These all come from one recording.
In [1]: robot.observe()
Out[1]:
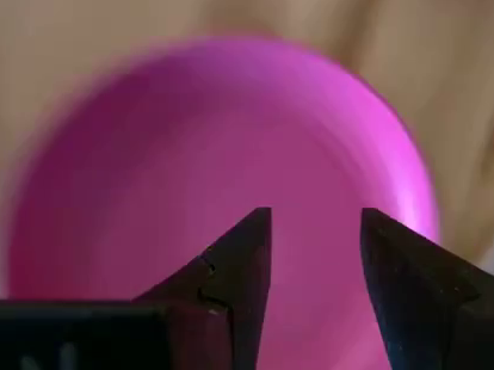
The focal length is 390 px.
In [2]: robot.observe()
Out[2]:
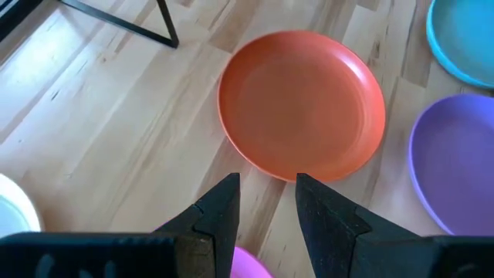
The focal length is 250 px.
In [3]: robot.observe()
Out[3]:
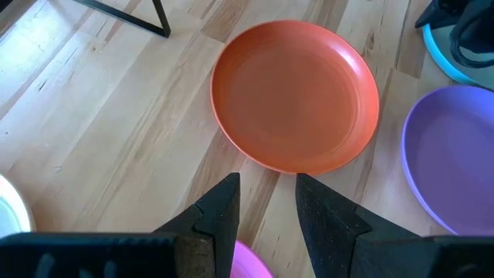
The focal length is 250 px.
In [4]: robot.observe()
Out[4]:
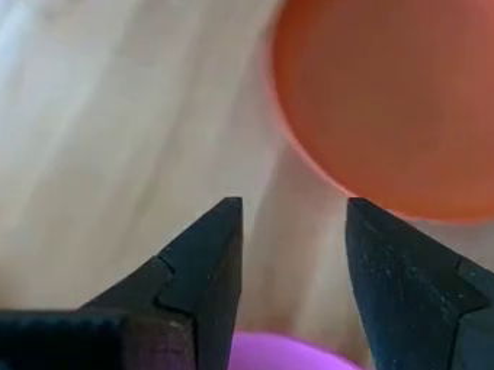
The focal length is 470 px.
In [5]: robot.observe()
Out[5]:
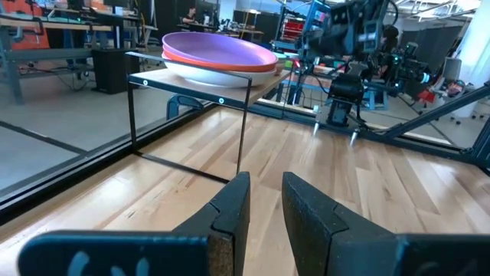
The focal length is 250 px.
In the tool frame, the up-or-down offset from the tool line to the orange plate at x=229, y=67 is 0.032 m up.
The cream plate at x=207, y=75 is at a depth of 0.344 m.
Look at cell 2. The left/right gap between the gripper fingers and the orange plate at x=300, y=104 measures 0.055 m to the right.
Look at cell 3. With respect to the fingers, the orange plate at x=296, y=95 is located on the right.
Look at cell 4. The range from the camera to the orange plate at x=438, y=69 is 0.305 m.
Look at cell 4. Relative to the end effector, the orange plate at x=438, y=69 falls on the right.
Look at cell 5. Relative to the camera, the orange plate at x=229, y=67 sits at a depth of 0.353 m.
